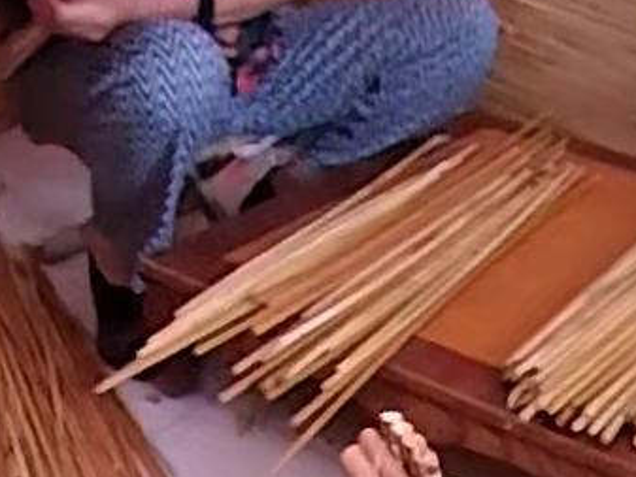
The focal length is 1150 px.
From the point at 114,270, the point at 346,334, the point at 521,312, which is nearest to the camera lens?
the point at 346,334

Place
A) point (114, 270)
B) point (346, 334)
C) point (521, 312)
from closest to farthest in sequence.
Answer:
point (346, 334) < point (521, 312) < point (114, 270)

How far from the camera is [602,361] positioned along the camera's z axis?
1038mm

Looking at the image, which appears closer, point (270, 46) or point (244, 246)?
point (244, 246)

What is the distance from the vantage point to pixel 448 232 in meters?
1.307

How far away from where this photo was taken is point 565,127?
1631 mm

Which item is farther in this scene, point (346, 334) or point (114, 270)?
point (114, 270)

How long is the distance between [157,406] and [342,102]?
1.464 feet

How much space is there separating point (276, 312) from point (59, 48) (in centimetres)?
35.6

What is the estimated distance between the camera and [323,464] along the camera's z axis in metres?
1.179

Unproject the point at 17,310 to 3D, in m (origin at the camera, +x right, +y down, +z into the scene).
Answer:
(-0.374, 0.091, 1.504)

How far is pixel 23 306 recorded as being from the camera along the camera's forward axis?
1.502m

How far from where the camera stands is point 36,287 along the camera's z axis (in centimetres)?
150.2

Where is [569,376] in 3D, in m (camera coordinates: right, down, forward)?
(0.225, 0.124, 1.017)

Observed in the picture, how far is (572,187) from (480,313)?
0.312 metres

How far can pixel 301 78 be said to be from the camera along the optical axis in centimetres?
142.3

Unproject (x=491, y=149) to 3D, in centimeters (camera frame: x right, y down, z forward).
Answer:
(23.0, -11.8, 152.3)

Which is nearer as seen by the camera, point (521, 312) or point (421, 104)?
point (521, 312)

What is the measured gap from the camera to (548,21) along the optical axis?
1.789 meters

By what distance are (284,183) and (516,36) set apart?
45.9 cm

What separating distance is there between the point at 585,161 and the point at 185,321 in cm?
65.3

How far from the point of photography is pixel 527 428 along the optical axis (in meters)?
0.997

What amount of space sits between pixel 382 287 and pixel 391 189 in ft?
0.773
